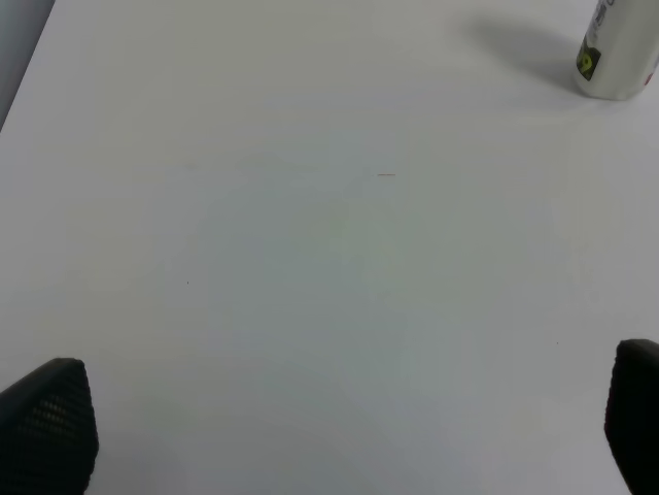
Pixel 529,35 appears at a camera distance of 49.8 centimeters.
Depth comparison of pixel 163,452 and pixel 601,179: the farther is pixel 601,179.
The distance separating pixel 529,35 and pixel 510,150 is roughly 12.4 centimeters.
